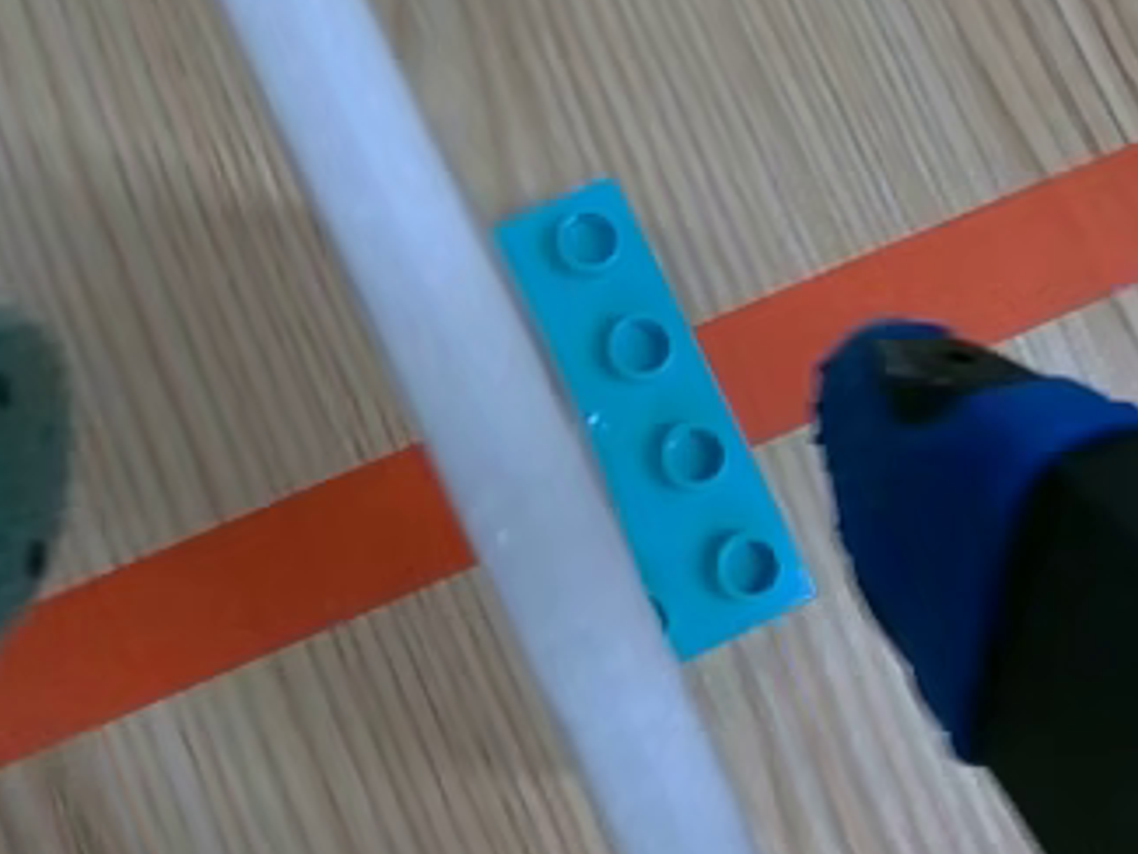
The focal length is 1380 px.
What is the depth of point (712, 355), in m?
0.210
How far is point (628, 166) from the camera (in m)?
0.215
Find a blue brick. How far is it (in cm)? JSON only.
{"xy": [656, 449], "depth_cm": 19.9}
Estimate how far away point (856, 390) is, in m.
0.125
